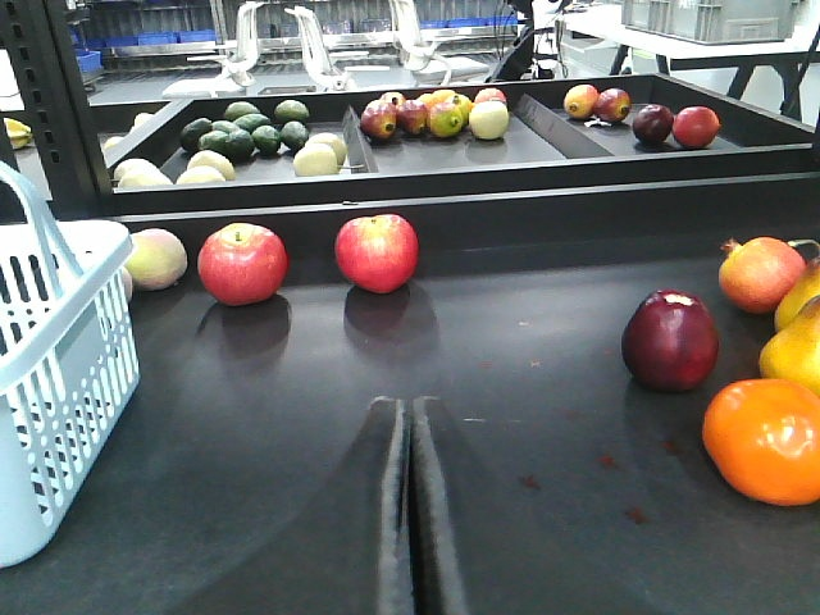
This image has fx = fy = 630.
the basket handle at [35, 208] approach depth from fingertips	0.31 m
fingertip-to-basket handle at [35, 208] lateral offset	0.24 m left
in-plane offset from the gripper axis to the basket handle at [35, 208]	0.24 m left, then 0.03 m down
